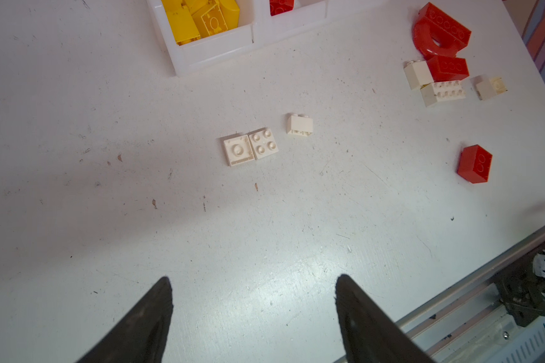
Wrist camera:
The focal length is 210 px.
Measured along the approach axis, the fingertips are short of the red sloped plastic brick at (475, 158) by 240mm.
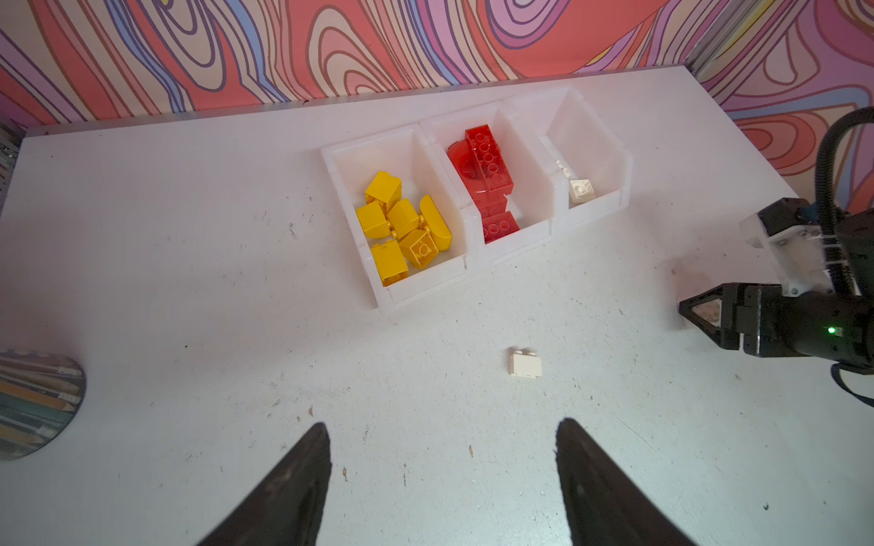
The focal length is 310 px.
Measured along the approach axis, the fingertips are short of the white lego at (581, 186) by 387mm.
